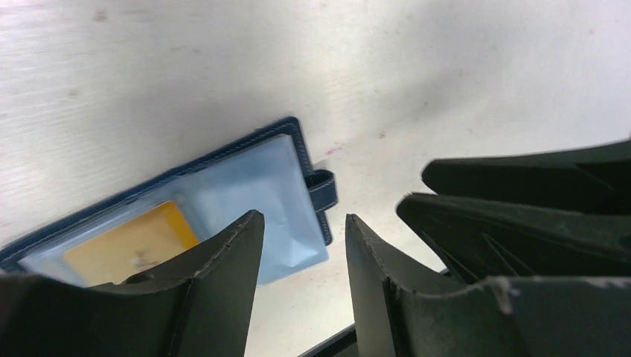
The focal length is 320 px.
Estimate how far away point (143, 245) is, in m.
0.167
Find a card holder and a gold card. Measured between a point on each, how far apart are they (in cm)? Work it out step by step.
Card holder: pixel (165, 201), depth ~ 16.5 cm
Gold card: pixel (138, 245), depth ~ 16.6 cm
Difference across the image ~ 2.7 cm
Depth difference = 16.6 - 16.5 = 0.1 cm
Distance = sqrt(difference across the image**2 + depth difference**2) = sqrt(2.7**2 + 0.1**2) = 2.7 cm
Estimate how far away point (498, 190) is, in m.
0.148
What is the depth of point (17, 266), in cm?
15.2
